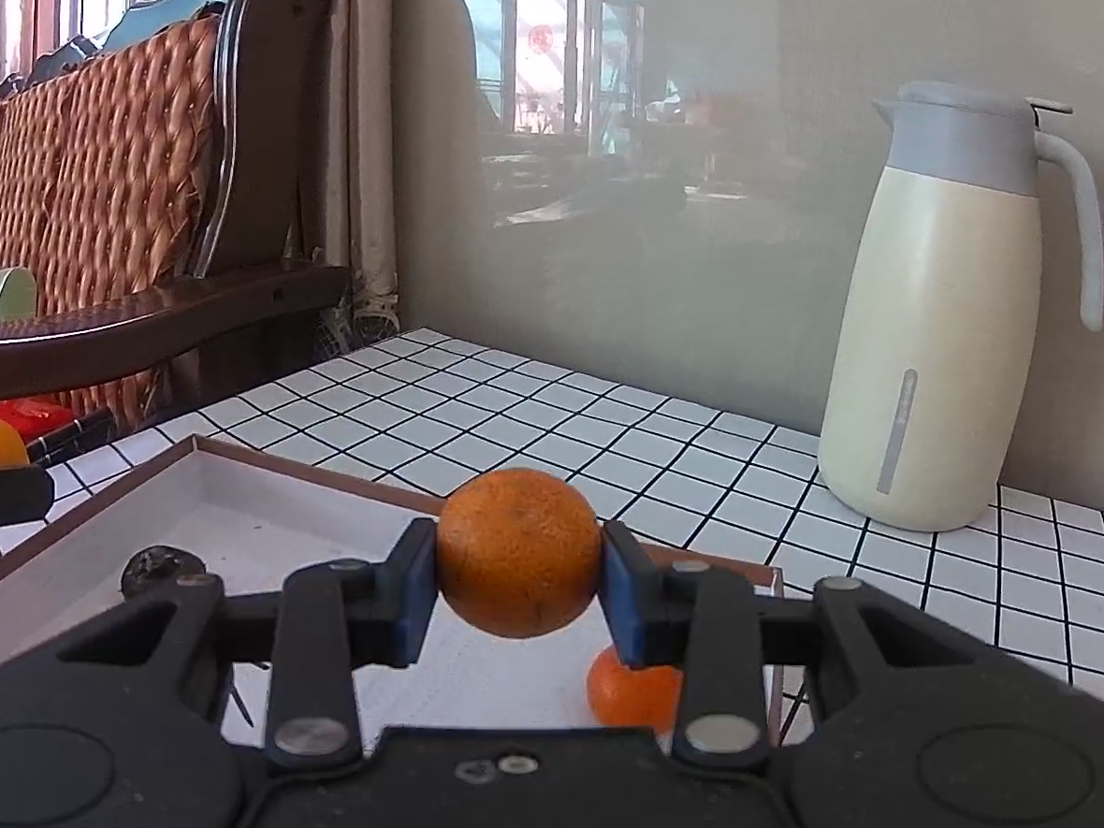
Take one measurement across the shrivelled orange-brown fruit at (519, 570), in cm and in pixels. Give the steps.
Real span ≈ 3.3 cm
Endpoints: (514, 469), (523, 637)
Apparent span = √((523 − 514)² + (637 − 469)²) = 168 px
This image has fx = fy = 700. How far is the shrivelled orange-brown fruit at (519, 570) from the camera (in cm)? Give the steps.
Distance from the camera = focal length × real span / apparent span = 700 × 3.3 / 168 = 13.8 cm
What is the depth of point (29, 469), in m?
0.185
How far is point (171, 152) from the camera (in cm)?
64.2
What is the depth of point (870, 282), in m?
0.382
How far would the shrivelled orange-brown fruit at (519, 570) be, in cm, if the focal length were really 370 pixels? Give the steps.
Distance from the camera = focal length × real span / apparent span = 370 × 3.3 / 168 = 7.3 cm
